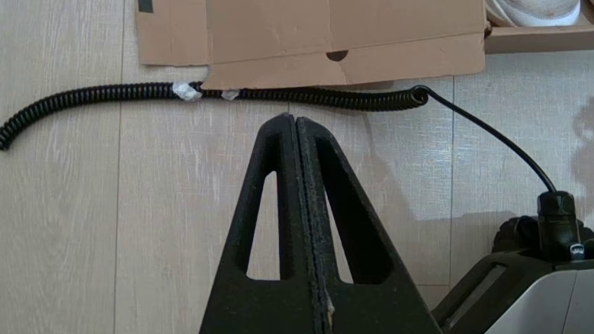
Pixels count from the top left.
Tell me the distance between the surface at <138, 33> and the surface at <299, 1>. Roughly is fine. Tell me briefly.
20 cm
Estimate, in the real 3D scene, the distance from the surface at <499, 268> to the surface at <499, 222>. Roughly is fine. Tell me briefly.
Approximately 21 cm.
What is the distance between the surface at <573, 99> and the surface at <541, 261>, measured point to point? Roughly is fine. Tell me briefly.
31 cm
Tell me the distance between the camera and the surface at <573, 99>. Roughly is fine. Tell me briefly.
It's 65 cm away.
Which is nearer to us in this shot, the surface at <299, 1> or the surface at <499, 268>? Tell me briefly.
That would be the surface at <499, 268>.
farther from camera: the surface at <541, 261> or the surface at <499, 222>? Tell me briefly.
The surface at <499, 222> is the more distant one.
